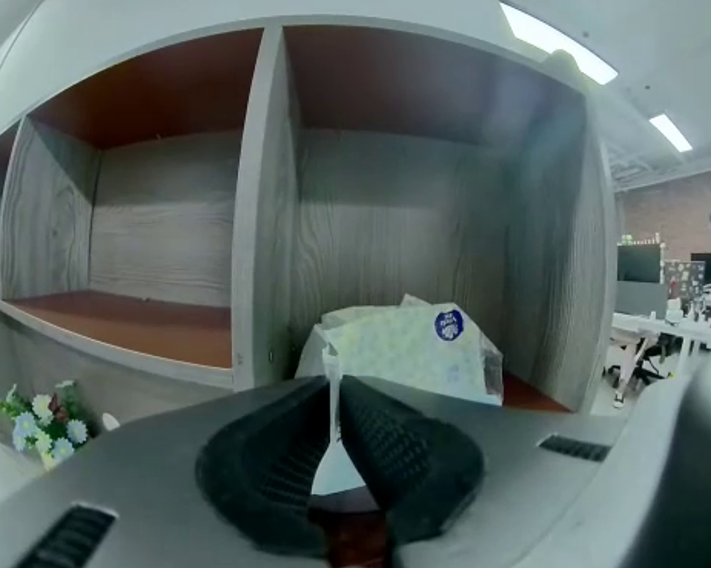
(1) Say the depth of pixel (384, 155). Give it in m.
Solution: 0.229 m
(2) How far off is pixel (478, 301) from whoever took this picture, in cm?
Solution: 25.7 cm
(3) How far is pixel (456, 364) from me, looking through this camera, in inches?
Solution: 6.3 in
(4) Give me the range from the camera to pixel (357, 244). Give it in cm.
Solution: 23.8 cm
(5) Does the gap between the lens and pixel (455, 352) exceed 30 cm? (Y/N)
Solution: N
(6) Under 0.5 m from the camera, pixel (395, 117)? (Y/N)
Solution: Y
